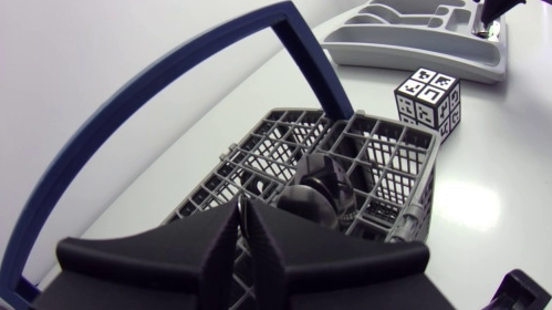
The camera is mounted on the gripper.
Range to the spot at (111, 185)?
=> That's 0.527 m.
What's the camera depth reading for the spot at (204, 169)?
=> 0.437 m, roughly.
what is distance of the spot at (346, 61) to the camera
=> Estimated at 0.450 m.
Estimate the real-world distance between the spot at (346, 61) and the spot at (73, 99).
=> Close to 0.598 m.
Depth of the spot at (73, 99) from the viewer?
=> Close to 0.420 m.
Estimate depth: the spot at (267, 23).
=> Depth: 0.107 m.
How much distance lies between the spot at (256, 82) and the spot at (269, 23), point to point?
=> The distance is about 0.520 m.
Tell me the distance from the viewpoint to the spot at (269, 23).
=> I'd estimate 0.109 m.
